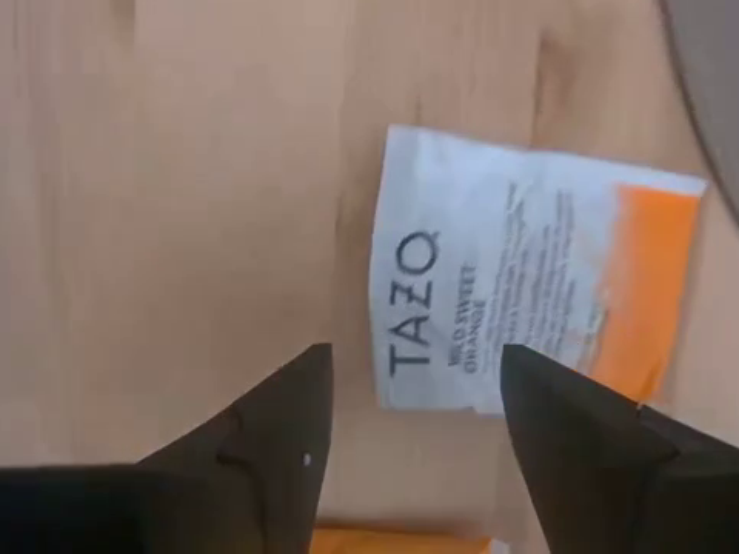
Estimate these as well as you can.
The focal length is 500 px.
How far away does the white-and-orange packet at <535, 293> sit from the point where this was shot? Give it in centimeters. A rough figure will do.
12
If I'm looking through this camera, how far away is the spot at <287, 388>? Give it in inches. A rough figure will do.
3
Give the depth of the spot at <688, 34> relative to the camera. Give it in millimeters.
121
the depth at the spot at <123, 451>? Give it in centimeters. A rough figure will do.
12
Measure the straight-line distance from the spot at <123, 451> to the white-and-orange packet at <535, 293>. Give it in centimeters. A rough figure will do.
11
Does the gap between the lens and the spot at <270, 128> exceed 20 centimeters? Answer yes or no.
No.
